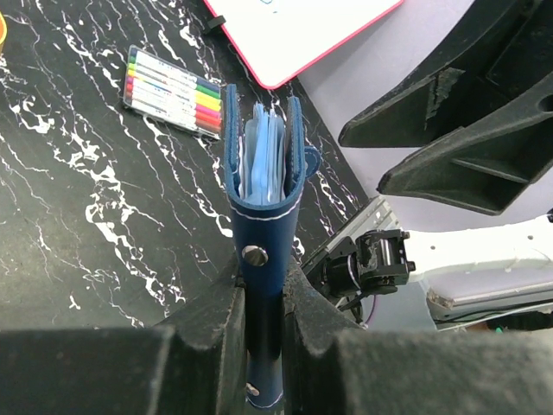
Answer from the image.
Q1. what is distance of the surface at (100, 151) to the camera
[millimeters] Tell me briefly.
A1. The estimated depth of the surface at (100, 151) from the camera is 438 millimeters.

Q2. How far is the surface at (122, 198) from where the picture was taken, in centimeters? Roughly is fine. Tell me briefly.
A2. The distance between the lens and the surface at (122, 198) is 43 centimeters.

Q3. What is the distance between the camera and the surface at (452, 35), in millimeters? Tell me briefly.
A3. The surface at (452, 35) has a depth from the camera of 202 millimeters.

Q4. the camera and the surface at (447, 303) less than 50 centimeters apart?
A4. nope

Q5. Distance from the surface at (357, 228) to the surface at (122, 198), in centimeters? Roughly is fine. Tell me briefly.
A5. The distance separating the surface at (122, 198) and the surface at (357, 228) is roughly 46 centimeters.

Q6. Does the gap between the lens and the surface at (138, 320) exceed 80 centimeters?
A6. nope

